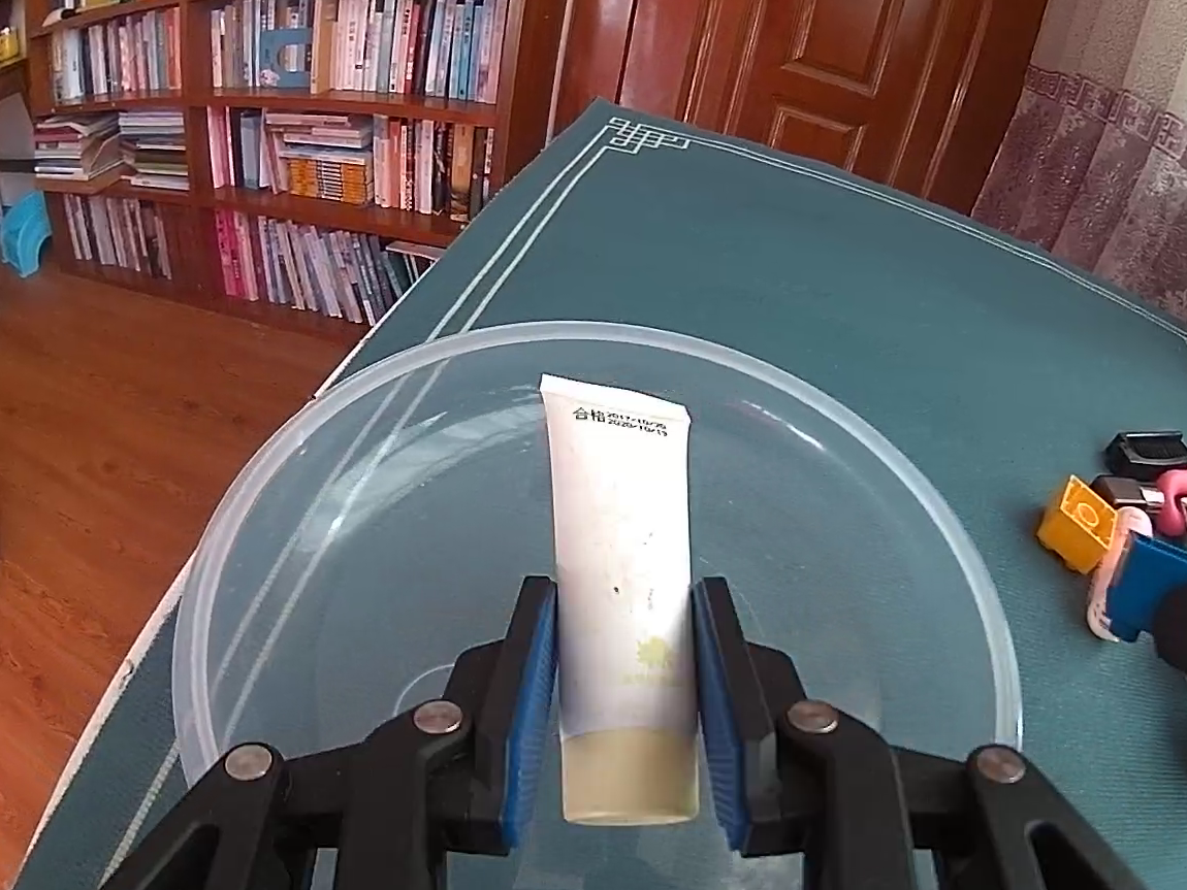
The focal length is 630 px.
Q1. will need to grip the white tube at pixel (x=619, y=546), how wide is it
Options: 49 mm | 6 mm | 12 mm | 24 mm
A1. 24 mm

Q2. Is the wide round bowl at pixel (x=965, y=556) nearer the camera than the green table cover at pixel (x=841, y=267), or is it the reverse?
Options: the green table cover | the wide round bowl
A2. the wide round bowl

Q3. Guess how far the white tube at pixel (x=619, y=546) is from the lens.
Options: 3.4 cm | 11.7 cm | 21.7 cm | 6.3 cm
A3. 11.7 cm

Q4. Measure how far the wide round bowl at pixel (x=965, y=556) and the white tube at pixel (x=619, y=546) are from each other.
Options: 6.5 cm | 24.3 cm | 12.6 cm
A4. 12.6 cm

